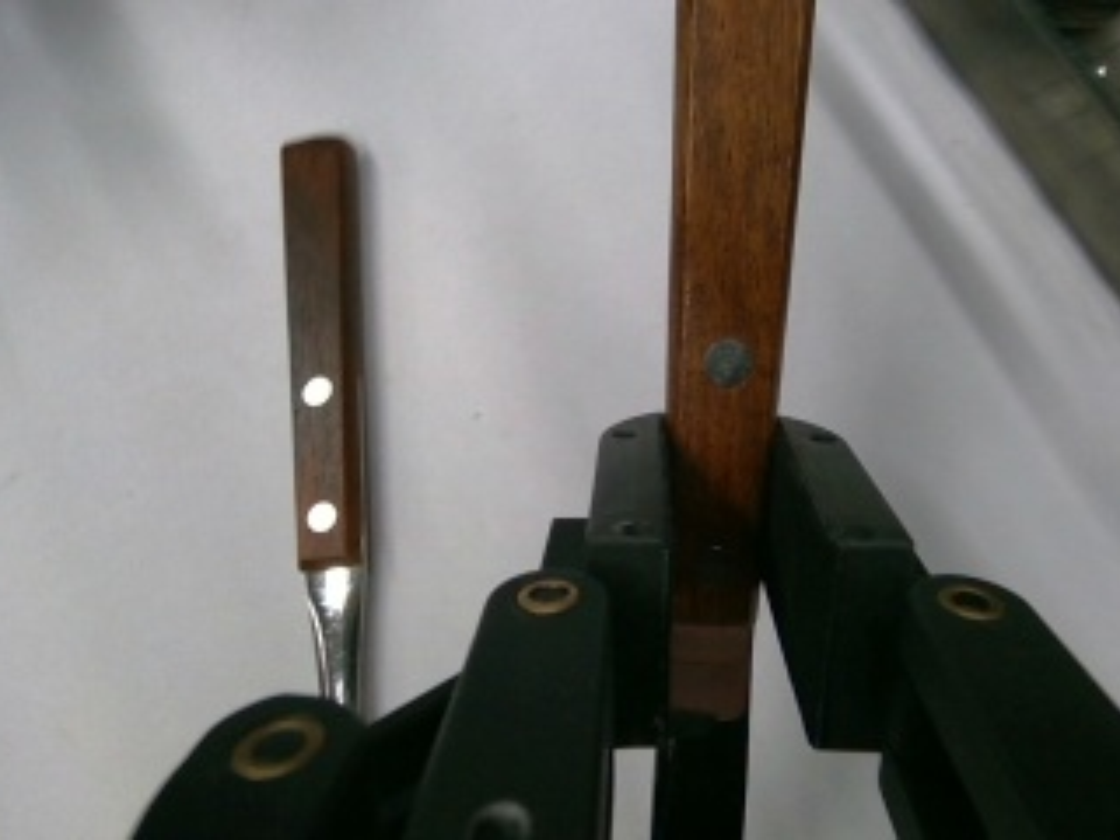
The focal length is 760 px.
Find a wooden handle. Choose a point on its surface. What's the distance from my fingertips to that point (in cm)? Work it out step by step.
Where the fingertips would meet: pixel (699, 464), depth ≈ 11.2 cm
Wooden handle: pixel (316, 162), depth ≈ 17.2 cm
Forward = object depth - fingertip depth = 17.2 - 11.2 = 6.0 cm
Right of the fingertips ≈ -8.2 cm
Down from the fingertips ≈ -6.5 cm
Distance = sqrt(forward^2 + right^2 + down^2) = sqrt(6.0^2 + (-8.2)^2 + (-6.5)^2) = 12.1 cm
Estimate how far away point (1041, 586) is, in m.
0.153
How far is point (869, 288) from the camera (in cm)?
16.8
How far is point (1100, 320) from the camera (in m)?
0.163
